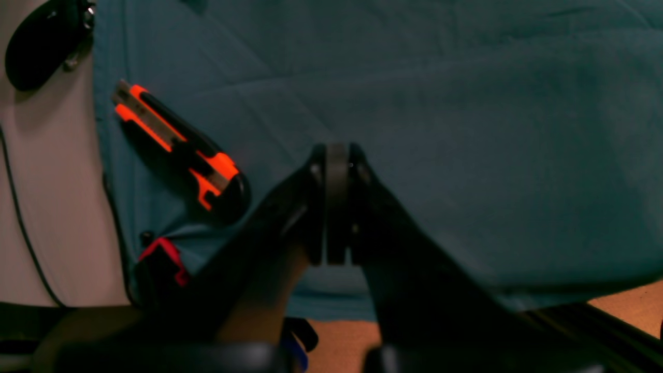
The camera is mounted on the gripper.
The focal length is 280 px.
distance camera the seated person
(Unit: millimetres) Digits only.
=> Seated person not found.
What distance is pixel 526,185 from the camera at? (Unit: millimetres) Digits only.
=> 191
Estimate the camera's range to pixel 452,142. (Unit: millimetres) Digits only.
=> 202
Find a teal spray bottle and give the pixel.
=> Teal spray bottle not visible.
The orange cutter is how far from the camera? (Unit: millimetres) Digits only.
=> 218
